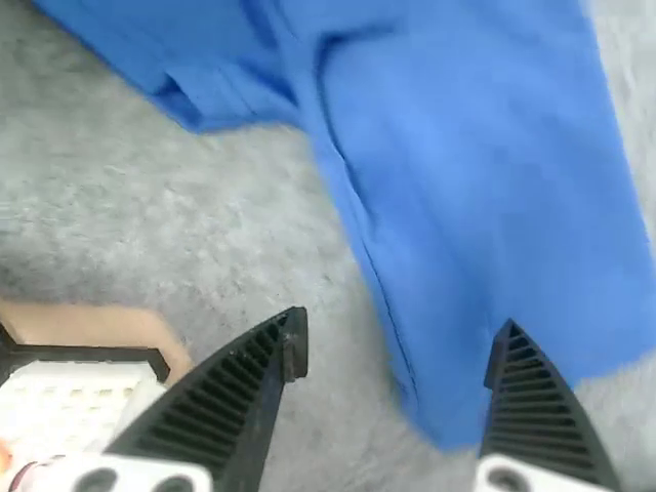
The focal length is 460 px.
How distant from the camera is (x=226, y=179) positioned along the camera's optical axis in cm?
19.8

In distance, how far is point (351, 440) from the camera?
0.24m

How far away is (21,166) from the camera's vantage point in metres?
0.18

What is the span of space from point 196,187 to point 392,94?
0.09m

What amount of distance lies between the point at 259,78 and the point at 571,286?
183 mm

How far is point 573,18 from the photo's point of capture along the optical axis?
0.21 metres

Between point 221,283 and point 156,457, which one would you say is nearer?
point 156,457

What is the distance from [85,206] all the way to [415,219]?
0.465 feet

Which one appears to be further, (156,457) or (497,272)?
(497,272)

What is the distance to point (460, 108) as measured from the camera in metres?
0.21

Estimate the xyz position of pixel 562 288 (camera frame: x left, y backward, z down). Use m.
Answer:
(-0.116, -0.237, 0.021)

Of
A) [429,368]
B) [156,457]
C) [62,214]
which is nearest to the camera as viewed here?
[156,457]

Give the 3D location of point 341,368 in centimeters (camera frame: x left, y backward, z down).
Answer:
(-0.3, -22.7, 6.0)

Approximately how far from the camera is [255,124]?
0.20m

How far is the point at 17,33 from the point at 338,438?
22.4 cm

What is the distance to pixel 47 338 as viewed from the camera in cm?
20.0

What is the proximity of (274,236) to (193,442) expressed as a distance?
0.13m

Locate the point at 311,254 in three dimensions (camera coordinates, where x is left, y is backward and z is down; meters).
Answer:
(0.012, -0.212, 0.004)

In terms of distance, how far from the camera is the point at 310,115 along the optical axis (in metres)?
0.20

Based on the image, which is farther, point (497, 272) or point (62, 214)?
point (497, 272)

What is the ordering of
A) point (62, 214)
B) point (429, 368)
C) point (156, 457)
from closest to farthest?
point (156, 457)
point (62, 214)
point (429, 368)

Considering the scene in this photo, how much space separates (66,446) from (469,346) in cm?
18.5

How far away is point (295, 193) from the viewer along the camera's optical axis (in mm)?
204
